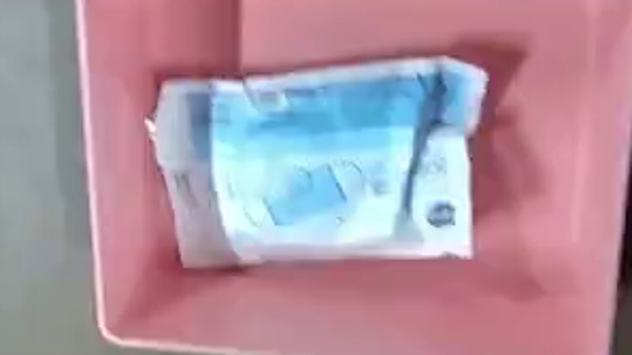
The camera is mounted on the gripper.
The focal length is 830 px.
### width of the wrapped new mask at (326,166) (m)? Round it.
about 0.14 meters

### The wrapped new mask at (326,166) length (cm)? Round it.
about 22 centimeters

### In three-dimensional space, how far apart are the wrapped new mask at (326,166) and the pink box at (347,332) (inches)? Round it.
about 4 inches

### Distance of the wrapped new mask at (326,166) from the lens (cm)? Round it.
about 57 centimeters

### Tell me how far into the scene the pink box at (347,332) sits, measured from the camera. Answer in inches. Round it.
about 21 inches

